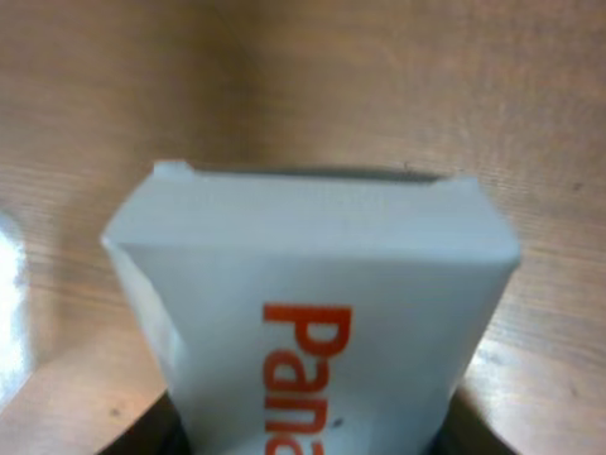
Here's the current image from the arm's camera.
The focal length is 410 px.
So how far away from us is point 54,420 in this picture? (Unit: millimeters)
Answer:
roughly 255 millimeters
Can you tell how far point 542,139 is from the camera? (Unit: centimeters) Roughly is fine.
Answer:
roughly 17 centimeters
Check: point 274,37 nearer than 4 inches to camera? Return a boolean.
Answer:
false
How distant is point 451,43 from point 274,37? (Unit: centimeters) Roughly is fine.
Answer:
roughly 7 centimeters
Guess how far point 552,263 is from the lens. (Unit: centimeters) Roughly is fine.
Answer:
roughly 19 centimeters
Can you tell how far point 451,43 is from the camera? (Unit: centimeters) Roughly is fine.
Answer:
roughly 15 centimeters
